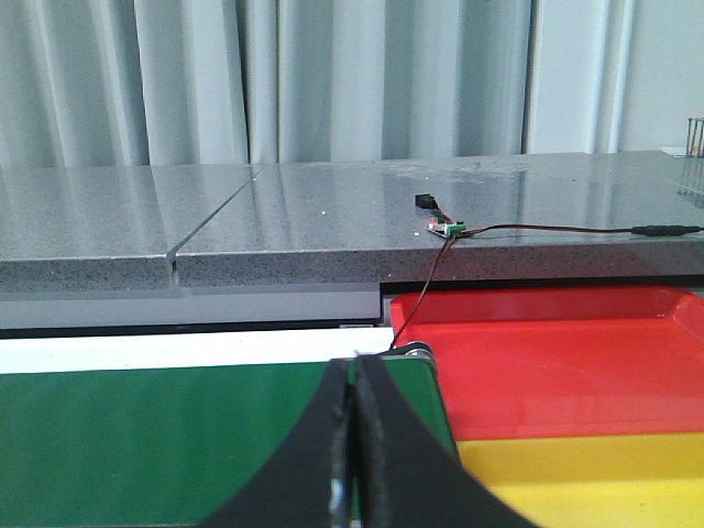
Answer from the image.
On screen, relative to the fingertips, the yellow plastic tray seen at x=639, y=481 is lower.
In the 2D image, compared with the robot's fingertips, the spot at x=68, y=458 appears lower.
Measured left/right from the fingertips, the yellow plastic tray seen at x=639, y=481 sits 19.2 centimetres to the right.
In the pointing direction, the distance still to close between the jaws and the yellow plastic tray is 19.4 centimetres.
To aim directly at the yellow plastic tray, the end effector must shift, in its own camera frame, down.
